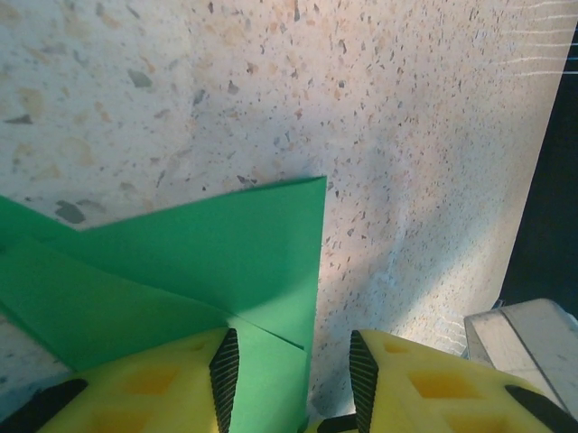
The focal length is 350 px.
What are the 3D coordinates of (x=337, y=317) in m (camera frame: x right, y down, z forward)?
(0.020, 0.042, 0.146)

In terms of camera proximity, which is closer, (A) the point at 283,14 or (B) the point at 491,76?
(A) the point at 283,14

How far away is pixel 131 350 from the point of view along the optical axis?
74 millimetres

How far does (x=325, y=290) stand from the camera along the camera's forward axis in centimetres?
13.3

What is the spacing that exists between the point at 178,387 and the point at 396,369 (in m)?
0.041

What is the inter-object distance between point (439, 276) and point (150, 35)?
0.794 feet

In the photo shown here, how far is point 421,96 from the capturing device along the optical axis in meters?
0.152

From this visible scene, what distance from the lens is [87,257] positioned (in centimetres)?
6.3

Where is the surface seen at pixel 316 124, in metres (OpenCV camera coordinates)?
(0.008, -0.027, 0.104)

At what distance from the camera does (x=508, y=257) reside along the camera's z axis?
1.678 feet

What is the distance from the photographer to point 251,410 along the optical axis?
112 millimetres

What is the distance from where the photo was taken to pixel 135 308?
7.3 cm

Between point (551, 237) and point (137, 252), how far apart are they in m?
0.639

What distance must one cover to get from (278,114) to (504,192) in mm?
352

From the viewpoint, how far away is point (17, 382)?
2.38 inches

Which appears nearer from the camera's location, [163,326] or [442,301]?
[163,326]

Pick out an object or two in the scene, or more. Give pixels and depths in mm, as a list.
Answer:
- paper [199, 262]: 82 mm
